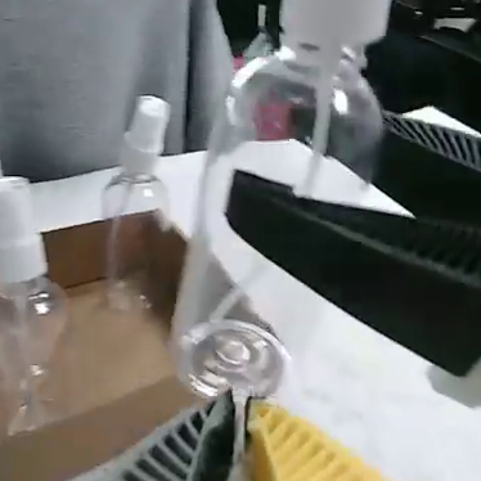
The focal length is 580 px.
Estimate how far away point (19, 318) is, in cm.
26.9
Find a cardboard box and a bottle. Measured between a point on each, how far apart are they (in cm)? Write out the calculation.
Cardboard box: at (143, 395), depth ≈ 29.9 cm
Bottle: at (134, 192), depth ≈ 35.5 cm
Offset across the image ≈ 11.5 cm
Depth offset = 35.5 − 29.9 = 5.6 cm
Distance = √(offset across the image² + depth offset²) = √(11.5² + 5.6²) = 12.8 cm
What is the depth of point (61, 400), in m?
0.336
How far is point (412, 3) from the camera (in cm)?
172.0
